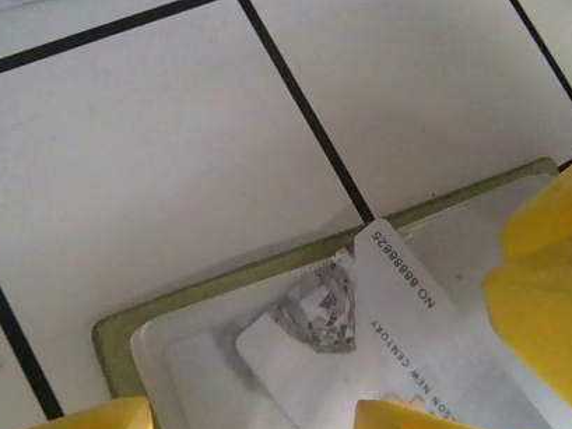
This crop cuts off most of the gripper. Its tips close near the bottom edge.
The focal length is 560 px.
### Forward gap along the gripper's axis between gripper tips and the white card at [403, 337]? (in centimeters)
~5.1 centimeters

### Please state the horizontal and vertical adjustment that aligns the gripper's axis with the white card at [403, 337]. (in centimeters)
right 4.1 centimeters; down 2.1 centimeters

